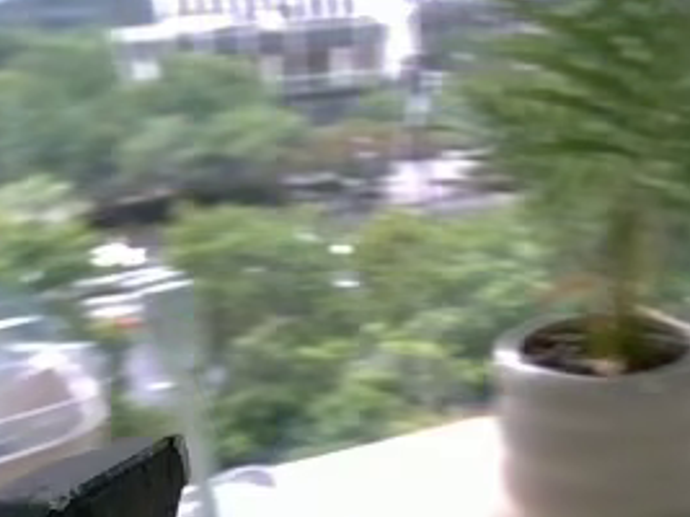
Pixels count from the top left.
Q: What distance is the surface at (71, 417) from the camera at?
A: 412 mm
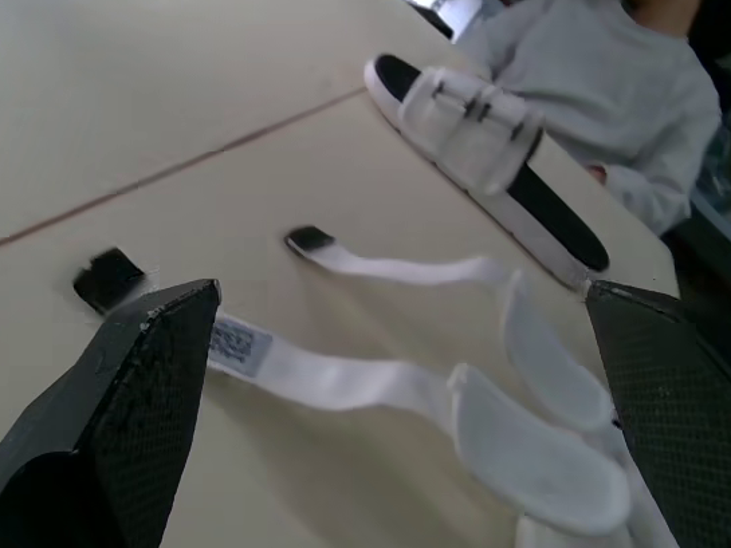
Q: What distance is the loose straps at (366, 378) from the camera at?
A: 189 mm
